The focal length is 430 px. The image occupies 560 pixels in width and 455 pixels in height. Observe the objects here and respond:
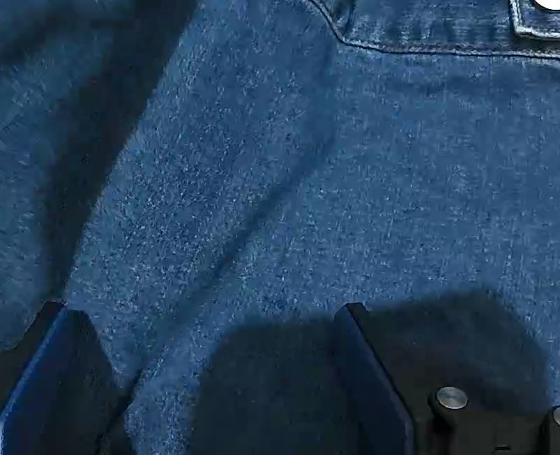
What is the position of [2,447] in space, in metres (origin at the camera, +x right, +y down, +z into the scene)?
(-0.048, 0.042, 0.059)

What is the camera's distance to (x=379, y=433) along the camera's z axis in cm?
8.4

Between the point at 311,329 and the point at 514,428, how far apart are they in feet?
0.209

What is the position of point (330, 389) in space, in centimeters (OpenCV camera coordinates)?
(1.5, 4.4, 11.0)

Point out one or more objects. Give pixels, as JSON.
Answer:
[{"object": "large blue denim jacket", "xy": [353, 160]}]

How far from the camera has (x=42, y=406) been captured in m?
0.079

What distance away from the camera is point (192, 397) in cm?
11.3

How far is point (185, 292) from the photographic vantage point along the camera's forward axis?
0.399 ft

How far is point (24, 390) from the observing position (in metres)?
0.071

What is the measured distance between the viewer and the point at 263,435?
0.348ft

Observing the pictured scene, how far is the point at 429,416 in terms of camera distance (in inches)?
2.97

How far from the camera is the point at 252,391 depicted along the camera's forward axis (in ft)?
0.368

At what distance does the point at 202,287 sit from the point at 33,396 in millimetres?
59
